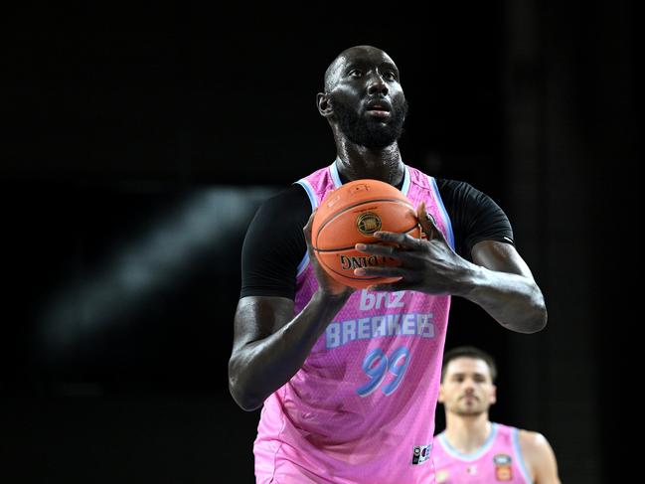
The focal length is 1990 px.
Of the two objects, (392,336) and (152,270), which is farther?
(152,270)

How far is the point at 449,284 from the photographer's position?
168 inches

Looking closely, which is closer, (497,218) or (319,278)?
(319,278)

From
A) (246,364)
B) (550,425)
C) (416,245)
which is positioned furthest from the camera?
(550,425)

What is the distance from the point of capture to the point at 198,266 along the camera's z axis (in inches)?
551

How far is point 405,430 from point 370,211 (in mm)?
1284

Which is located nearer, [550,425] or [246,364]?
[246,364]

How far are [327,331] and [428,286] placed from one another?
1380 mm

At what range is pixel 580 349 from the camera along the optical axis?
13828 mm

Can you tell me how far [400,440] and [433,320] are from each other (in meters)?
0.35

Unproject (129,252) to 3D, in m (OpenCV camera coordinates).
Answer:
(-1.34, 0.08, 13.89)

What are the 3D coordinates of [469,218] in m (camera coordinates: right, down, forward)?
(0.41, -0.07, 5.54)

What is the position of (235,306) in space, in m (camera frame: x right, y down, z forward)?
(-0.62, 0.46, 14.09)

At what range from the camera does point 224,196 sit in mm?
14180

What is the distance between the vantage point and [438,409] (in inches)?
576

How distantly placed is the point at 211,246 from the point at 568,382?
267 centimetres

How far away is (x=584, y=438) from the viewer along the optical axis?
13742 millimetres

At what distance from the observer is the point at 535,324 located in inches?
195

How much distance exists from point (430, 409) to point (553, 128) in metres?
8.27

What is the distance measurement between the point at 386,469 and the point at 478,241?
70cm

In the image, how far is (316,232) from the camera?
4570 millimetres

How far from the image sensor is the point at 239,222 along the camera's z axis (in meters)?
14.1

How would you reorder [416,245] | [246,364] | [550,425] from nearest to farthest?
[416,245]
[246,364]
[550,425]
